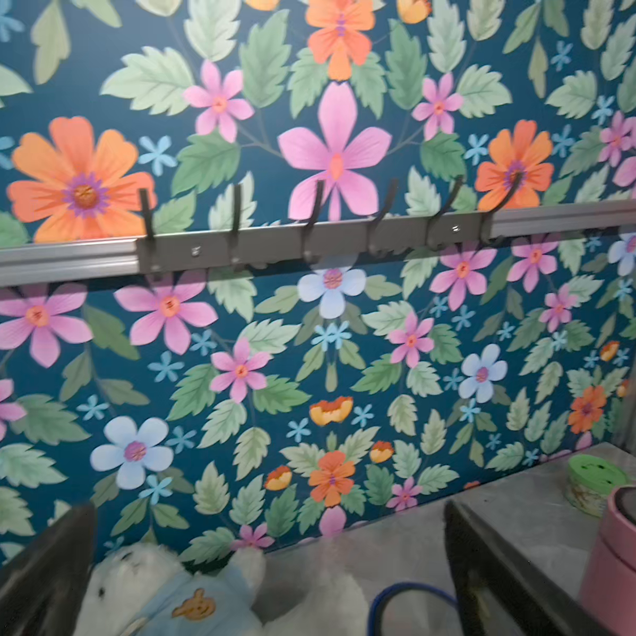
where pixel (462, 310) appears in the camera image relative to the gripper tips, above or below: Above.
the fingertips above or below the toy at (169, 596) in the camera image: Above.
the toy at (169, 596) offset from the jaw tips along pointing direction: 13 cm.
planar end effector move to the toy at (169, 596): Left 10 cm, then down 28 cm.
